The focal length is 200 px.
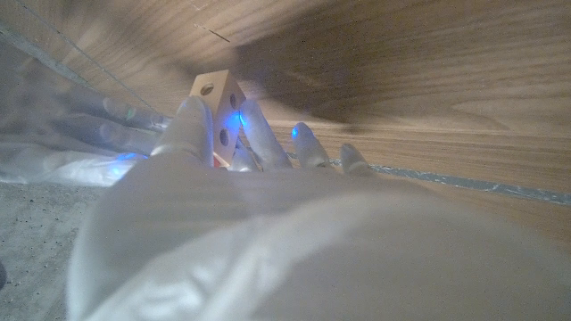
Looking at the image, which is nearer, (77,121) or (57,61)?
(77,121)

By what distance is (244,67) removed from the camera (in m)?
0.201

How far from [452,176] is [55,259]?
89.7cm

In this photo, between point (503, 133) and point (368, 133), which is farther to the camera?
point (368, 133)

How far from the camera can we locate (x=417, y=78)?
0.133 meters

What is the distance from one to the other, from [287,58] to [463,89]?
12.4 cm

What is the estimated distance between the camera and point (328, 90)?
17.7 cm

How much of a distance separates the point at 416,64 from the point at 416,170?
125 millimetres

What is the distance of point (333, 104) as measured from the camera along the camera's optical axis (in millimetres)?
189

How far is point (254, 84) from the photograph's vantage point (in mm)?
218

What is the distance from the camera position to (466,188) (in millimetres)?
203

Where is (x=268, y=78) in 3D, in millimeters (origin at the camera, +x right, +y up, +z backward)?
(-12, 80, -200)

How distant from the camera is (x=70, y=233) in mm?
563

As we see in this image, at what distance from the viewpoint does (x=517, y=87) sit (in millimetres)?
113

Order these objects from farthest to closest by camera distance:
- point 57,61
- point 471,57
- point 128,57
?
point 57,61
point 128,57
point 471,57

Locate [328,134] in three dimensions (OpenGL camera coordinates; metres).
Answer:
(0.056, 0.034, -0.232)

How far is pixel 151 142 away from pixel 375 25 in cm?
20.2

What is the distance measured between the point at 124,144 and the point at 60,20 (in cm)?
29.7

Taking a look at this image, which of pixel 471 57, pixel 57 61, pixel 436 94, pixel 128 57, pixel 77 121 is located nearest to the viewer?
pixel 471 57

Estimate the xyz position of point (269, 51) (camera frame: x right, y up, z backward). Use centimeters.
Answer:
(-1.0, 9.0, -17.0)

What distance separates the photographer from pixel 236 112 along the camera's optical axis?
0.139 m

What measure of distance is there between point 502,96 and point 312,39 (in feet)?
0.400

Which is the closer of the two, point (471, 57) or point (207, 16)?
point (471, 57)
